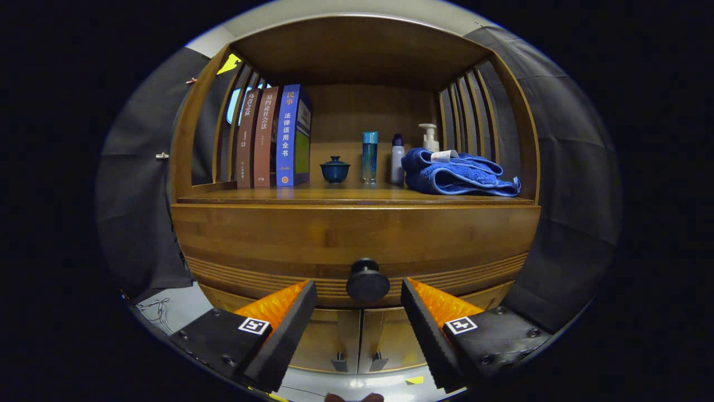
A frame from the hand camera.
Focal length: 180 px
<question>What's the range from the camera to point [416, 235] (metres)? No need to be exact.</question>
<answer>Roughly 0.17 m</answer>
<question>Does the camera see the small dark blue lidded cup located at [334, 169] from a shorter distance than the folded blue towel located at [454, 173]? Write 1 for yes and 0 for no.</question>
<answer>0</answer>
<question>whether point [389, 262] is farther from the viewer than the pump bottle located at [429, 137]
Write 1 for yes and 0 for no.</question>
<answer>0</answer>
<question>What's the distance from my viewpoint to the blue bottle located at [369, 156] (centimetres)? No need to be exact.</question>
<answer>Roughly 41 cm</answer>
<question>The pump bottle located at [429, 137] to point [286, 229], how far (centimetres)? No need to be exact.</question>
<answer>Roughly 42 cm</answer>
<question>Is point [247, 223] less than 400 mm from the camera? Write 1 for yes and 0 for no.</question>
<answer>1</answer>
